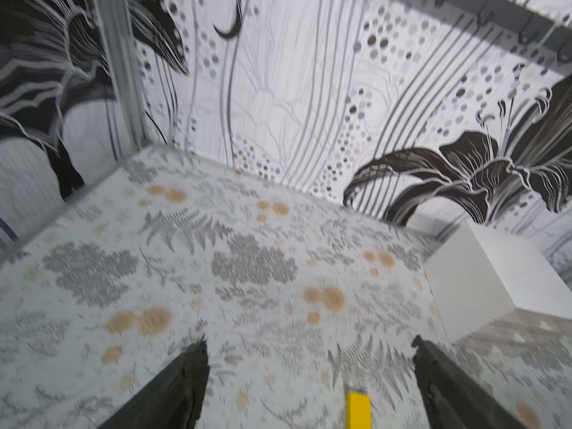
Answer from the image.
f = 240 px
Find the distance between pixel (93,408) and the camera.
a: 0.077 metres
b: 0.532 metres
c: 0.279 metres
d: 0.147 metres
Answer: c
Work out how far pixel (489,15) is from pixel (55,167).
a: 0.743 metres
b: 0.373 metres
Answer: a
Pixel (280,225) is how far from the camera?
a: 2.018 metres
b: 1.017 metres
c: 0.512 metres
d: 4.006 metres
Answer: c
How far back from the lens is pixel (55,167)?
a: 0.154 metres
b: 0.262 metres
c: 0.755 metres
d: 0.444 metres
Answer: d
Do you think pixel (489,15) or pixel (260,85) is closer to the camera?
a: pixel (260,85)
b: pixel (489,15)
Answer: b
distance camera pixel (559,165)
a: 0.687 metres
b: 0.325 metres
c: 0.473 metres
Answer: c
